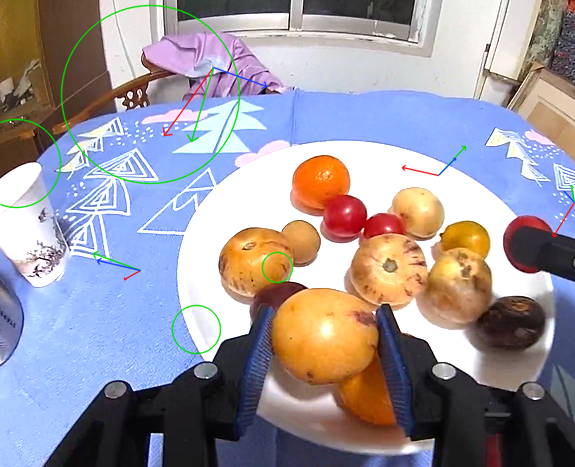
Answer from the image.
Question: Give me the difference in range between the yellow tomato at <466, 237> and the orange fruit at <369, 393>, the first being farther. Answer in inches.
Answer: 2.7 inches

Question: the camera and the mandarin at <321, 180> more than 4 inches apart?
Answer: Yep

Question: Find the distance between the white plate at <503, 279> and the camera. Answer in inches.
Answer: 7.4 inches

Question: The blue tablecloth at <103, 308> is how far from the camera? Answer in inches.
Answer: 7.5 inches

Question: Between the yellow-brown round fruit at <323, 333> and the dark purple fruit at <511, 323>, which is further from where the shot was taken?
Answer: The dark purple fruit

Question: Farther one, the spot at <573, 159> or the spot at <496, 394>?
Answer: The spot at <573, 159>

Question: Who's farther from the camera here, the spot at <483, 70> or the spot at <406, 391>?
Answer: The spot at <483, 70>

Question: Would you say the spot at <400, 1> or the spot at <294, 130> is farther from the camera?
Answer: The spot at <400, 1>

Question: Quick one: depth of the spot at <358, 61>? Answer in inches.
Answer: 43.9 inches

